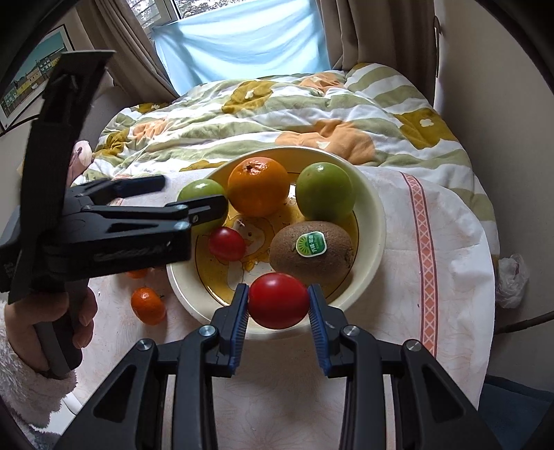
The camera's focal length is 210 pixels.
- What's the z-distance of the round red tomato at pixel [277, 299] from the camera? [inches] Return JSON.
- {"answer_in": 4}
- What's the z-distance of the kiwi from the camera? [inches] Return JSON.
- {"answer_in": 6}
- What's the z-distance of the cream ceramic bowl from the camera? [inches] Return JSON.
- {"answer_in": 6}
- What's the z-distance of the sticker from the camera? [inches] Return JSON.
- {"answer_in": 6}
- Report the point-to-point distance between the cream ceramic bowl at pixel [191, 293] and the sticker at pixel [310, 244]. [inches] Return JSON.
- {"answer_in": 4}
